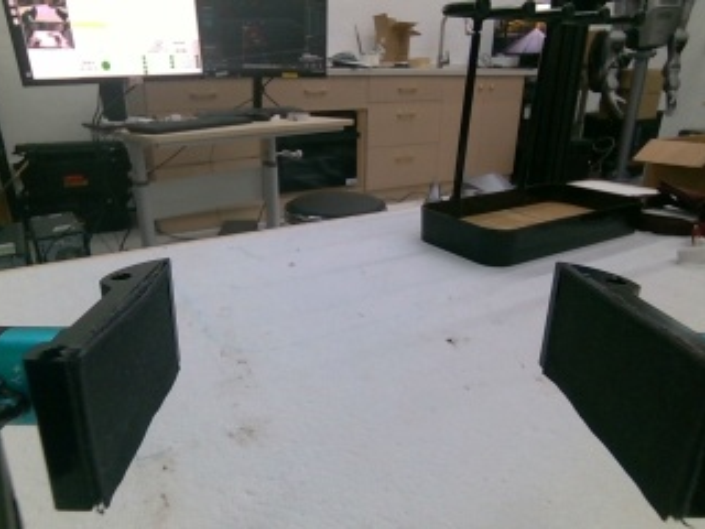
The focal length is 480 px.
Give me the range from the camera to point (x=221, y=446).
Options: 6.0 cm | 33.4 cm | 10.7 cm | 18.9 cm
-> 18.9 cm
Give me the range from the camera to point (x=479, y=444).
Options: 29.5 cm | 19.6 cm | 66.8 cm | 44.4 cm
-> 19.6 cm
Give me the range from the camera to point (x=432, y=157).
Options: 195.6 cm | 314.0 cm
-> 314.0 cm
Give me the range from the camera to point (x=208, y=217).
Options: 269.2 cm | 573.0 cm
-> 269.2 cm
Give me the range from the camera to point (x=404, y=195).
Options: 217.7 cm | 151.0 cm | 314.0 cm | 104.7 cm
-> 314.0 cm
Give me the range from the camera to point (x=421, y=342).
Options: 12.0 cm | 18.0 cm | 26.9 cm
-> 26.9 cm
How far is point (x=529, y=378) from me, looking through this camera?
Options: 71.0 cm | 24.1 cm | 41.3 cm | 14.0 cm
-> 24.1 cm
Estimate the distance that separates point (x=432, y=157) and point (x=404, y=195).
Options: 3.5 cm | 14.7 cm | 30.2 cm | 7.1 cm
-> 30.2 cm
